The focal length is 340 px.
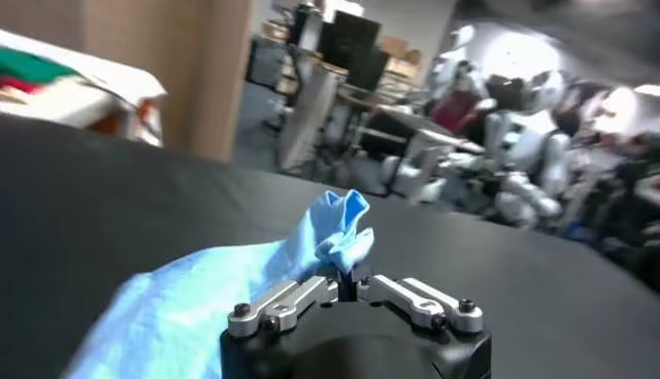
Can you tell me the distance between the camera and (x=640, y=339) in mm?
506

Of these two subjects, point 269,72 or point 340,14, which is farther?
point 269,72

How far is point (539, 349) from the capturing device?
1.336 ft

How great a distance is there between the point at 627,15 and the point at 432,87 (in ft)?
14.979

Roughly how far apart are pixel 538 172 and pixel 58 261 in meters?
2.145

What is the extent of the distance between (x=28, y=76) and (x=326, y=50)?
1834mm

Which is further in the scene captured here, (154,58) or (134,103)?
(154,58)

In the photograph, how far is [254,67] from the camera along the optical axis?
5.832m

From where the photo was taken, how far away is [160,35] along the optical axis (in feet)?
5.262

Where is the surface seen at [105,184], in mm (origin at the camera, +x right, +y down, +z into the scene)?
(-287, -8, 430)

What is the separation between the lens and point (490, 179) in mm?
1647

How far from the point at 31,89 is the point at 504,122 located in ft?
6.998

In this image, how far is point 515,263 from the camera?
60.7 cm

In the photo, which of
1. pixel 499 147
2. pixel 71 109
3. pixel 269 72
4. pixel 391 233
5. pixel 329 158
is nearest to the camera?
pixel 391 233

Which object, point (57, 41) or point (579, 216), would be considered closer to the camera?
point (57, 41)

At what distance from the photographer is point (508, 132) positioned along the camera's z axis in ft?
6.478

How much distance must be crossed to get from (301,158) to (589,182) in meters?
2.879

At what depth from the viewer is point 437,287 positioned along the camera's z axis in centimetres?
45.8

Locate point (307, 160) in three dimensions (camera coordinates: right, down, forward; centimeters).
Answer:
(-18.6, -25.3, 277.7)

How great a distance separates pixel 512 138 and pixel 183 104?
186.2cm

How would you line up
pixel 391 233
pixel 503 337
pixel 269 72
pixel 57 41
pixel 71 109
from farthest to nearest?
pixel 269 72
pixel 57 41
pixel 71 109
pixel 391 233
pixel 503 337

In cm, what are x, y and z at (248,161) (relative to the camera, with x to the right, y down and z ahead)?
(-70.1, -25.4, 287.7)

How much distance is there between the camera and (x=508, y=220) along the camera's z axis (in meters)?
2.168
